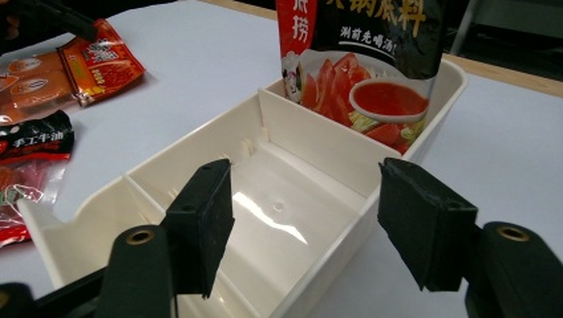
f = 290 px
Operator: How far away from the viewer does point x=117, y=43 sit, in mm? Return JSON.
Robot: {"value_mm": 433}
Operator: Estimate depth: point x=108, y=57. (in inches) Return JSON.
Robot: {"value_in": 16}
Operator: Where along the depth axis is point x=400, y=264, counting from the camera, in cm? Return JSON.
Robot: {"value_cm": 19}
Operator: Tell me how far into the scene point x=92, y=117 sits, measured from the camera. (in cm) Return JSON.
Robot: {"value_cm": 33}
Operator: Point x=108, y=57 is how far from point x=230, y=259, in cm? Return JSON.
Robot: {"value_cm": 37}
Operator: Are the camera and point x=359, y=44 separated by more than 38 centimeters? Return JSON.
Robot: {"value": false}
